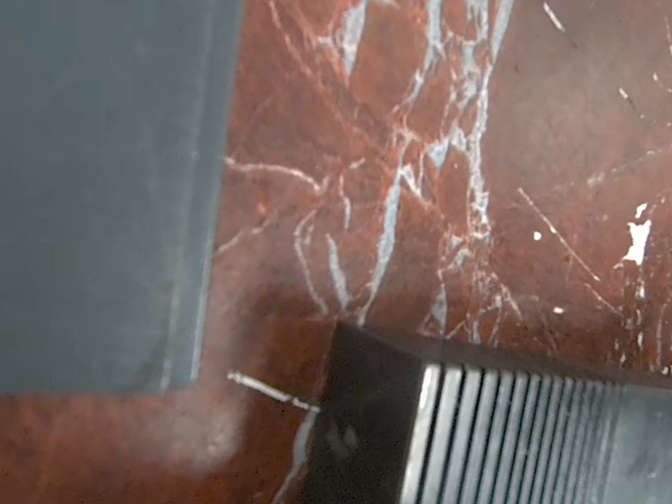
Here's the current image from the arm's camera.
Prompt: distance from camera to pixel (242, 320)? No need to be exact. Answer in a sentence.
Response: Measured from the camera, pixel (242, 320) is 0.10 m away.

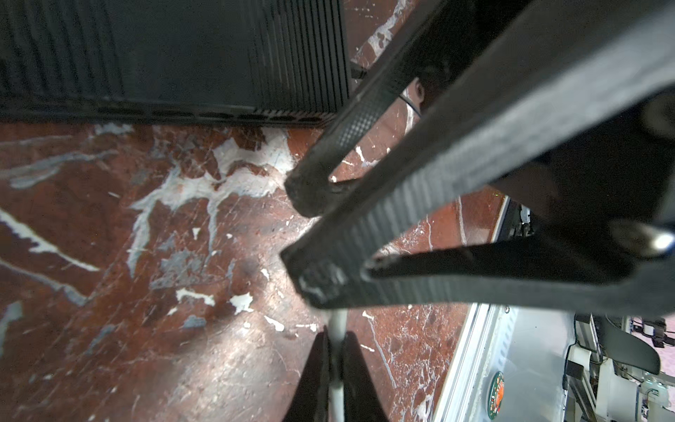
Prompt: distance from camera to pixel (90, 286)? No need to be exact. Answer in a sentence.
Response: Measured from the camera, pixel (90, 286) is 0.08 m away.

